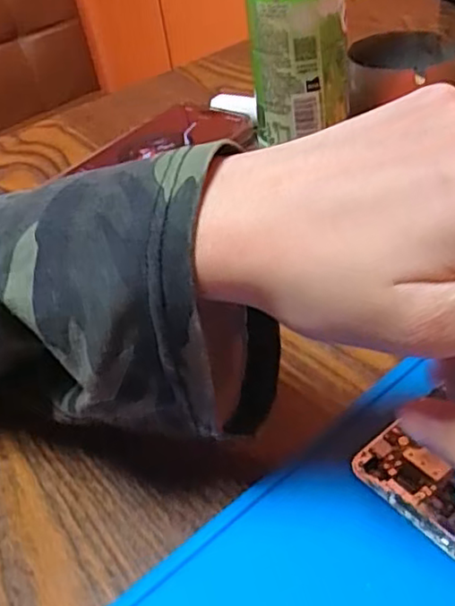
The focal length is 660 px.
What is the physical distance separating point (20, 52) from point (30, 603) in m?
1.265

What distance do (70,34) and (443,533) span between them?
1.323 meters

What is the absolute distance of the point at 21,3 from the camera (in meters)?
1.256

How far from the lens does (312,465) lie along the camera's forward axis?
0.260 metres

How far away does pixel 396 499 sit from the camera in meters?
0.240

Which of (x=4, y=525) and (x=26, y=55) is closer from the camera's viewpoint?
(x=4, y=525)

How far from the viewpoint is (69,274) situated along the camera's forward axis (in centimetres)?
20.4

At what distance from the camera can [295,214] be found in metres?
0.176

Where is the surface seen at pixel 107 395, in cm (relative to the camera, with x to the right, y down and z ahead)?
(-3.9, 3.0, 22.1)

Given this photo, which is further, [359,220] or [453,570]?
[453,570]

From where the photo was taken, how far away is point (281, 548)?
23.8 cm

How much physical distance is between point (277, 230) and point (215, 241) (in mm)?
18

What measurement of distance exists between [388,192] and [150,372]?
101 mm

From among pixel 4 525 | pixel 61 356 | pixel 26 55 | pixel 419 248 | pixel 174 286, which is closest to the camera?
pixel 419 248

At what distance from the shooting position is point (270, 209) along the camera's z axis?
18.0cm

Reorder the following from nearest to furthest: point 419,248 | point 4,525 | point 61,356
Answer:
1. point 419,248
2. point 61,356
3. point 4,525

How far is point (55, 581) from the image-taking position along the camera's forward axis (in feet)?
0.795

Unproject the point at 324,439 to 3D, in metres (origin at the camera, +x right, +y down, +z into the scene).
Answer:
(0.039, 0.055, 0.270)

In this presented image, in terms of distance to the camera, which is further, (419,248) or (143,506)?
(143,506)

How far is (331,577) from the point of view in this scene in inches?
9.02

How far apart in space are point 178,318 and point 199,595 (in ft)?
0.323

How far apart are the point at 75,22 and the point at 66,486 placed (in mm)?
1252

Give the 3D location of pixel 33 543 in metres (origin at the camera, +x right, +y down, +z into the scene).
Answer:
(-0.072, 0.089, 0.255)
